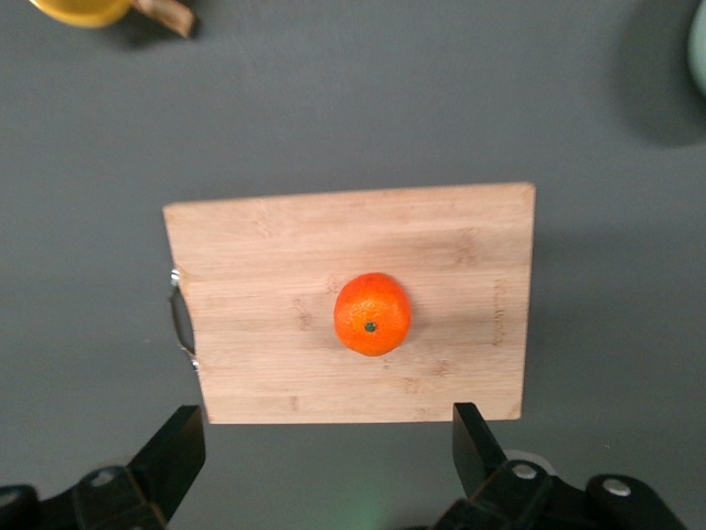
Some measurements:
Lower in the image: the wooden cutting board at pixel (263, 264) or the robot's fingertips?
The robot's fingertips are lower in the image.
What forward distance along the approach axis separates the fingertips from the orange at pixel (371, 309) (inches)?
Approx. 7.4 in.
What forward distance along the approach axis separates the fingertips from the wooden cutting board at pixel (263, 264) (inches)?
Approx. 9.6 in.
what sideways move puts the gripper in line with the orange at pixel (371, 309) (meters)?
Probably 0.022 m to the right.
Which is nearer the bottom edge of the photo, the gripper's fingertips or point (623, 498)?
Point (623, 498) is closer to the bottom edge than the gripper's fingertips.
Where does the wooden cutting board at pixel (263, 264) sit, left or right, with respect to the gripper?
My answer: left.
